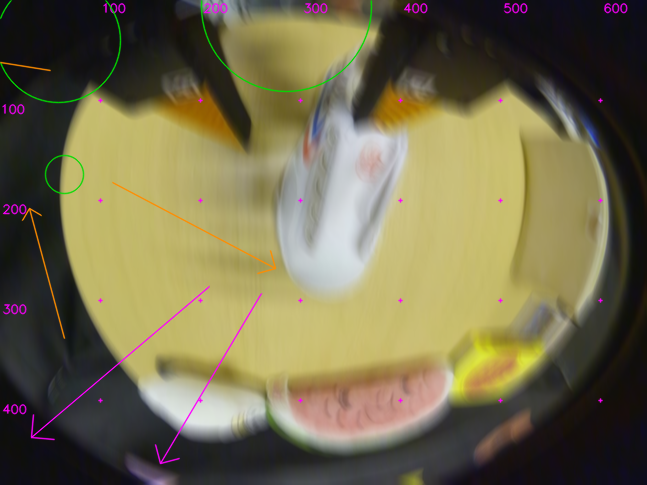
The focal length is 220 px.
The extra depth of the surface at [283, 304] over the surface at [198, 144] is 7.0 centimetres.
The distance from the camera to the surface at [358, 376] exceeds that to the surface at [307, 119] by 13.2 centimetres.
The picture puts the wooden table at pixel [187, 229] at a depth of 18.9 centimetres.
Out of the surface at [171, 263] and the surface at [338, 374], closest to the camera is the surface at [171, 263].
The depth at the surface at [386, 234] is 21.4 centimetres.
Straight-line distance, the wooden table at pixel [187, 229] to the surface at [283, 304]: 13.6 centimetres.
